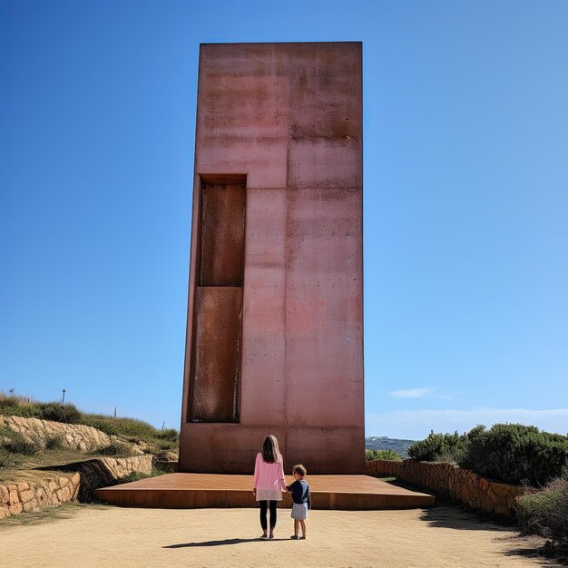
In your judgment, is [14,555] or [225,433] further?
[225,433]

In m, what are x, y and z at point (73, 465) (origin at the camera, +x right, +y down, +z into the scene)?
(-4.14, 3.55, 12.37)

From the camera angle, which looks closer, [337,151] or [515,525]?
[515,525]

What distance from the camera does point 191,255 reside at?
15383 mm

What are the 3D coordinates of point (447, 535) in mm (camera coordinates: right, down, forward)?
(2049, 3150, 7891)

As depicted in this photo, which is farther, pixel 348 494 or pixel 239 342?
pixel 239 342

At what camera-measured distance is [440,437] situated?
17844mm

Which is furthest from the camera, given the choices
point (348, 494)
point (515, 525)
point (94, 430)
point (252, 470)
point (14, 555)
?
point (94, 430)

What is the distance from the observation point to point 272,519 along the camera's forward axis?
748 cm

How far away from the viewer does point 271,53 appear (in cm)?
1622

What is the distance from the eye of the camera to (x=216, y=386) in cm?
1520

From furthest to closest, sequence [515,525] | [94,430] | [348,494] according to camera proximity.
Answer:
[94,430] → [348,494] → [515,525]

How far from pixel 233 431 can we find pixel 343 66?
31.2ft

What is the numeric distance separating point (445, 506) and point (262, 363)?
17.2ft

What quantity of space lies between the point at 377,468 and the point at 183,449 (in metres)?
10.0

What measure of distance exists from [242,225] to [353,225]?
9.31 ft

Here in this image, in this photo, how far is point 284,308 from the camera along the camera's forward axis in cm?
1499

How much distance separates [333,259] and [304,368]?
8.93 ft

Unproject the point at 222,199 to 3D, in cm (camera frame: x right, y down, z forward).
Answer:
(-157, -218, 1619)

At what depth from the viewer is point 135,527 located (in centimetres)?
809

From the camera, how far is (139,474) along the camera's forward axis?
14719 millimetres

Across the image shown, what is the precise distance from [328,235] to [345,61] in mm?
4666

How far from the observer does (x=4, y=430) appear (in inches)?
621
